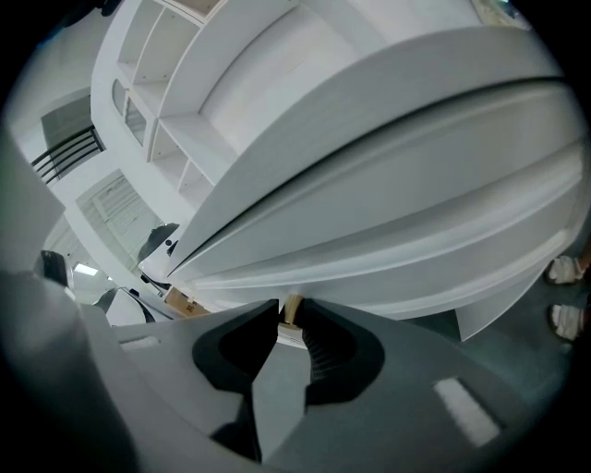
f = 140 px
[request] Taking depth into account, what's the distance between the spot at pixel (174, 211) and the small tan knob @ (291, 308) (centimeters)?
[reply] 158.8
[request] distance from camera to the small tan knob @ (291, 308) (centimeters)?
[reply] 9.9
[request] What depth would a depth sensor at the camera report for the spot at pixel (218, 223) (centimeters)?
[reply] 8.2
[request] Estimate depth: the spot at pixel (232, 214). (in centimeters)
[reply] 7.4
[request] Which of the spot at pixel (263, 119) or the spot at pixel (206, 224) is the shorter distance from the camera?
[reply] spot at pixel (206, 224)
